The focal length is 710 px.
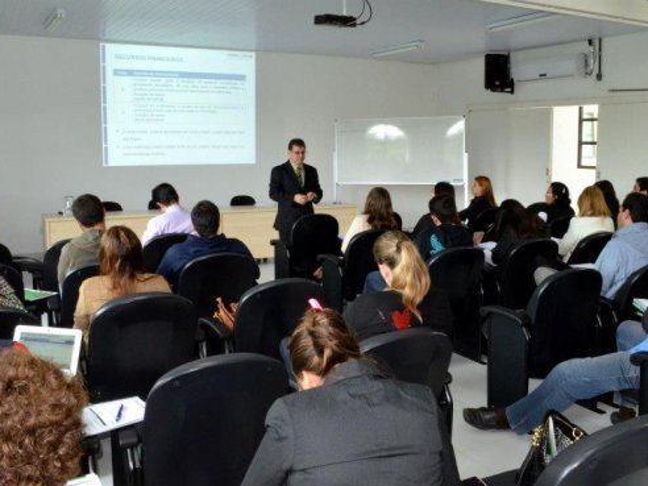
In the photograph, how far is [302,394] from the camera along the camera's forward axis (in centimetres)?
160

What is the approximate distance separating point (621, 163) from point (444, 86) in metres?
3.63

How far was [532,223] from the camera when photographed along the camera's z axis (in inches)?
188

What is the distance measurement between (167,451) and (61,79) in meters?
7.61

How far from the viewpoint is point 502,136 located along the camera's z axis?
1070cm

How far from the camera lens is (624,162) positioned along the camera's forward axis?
8956 millimetres

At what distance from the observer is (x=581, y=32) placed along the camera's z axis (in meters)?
8.58

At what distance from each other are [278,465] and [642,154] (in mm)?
8411

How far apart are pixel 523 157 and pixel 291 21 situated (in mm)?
4381

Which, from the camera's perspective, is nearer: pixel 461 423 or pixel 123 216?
pixel 461 423

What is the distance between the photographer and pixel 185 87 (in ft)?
30.5

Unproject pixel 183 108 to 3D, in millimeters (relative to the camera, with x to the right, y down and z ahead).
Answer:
(-1851, -1773, 9342)

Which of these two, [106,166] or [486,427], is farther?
[106,166]

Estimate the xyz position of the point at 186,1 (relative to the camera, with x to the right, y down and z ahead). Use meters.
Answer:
(-1.31, -2.29, 6.72)

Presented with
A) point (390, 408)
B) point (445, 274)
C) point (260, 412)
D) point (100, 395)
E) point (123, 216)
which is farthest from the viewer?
point (123, 216)

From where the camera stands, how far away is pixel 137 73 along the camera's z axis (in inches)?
355

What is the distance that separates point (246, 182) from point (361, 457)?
897 cm

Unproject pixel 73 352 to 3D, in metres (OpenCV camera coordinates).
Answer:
(-0.83, 0.36, 2.36)

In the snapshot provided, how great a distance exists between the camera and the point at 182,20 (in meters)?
7.59

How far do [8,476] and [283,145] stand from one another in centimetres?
968

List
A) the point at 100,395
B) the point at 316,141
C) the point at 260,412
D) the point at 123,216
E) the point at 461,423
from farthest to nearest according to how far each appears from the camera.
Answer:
the point at 316,141 > the point at 123,216 > the point at 461,423 > the point at 100,395 > the point at 260,412

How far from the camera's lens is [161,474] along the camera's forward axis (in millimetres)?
2289
